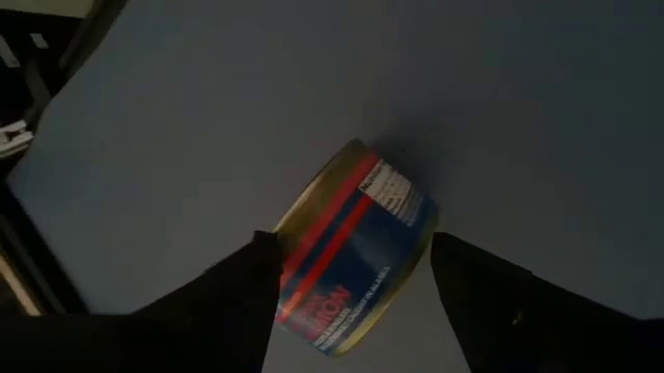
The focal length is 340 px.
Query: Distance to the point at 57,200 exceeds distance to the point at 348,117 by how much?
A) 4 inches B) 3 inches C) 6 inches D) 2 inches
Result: C)
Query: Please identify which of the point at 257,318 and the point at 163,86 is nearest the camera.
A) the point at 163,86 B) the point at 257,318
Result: B)
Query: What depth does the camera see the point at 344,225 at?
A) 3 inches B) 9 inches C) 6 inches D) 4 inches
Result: D)
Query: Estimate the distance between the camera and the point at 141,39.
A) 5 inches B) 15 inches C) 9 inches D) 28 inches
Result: C)
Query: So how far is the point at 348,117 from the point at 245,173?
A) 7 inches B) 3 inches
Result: B)
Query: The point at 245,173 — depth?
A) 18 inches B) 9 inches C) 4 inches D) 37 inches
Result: B)
